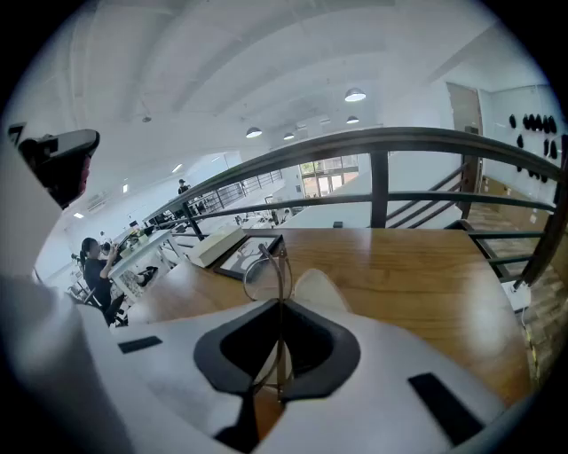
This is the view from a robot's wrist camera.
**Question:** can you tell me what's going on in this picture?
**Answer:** a gripper is at a pair of thin-framed glasses over a wooden surface, with dark railings behind it and a person in dark clothes off to the left in a big white room.

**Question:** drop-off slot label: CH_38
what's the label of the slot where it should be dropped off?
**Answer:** CH_38

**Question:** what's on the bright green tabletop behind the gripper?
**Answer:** the tabletop is brown wood, not green

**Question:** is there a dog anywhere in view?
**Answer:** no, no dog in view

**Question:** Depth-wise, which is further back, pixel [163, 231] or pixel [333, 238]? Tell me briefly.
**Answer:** Pixel [163, 231] is the farther one.

